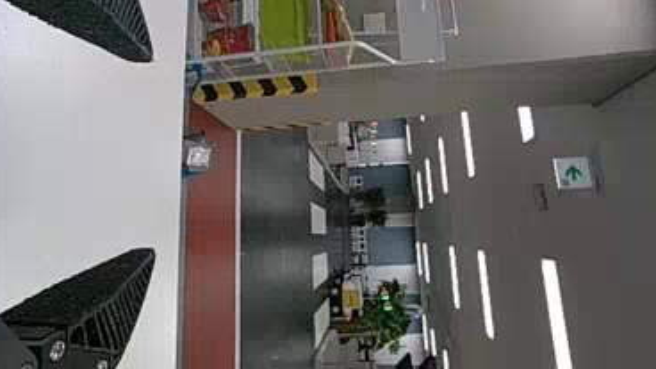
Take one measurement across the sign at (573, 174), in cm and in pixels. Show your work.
Physical size ≈ 22.4 cm
Edge pixels: (572, 156), (574, 187)
Size in the image = √((574 − 572)² + (187 − 156)²) = 31 px
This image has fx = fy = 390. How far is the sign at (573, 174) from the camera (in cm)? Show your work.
Depth = focal length × physical size ÷ size in the image = 390 × 22.4 ÷ 31 = 281.8 cm
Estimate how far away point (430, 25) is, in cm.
178.9
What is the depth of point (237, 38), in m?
1.765
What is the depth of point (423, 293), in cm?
1073.1
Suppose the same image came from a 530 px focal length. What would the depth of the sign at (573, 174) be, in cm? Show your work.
Depth = focal length × physical size ÷ size in the image = 530 × 22.4 ÷ 31 = 383.0 cm
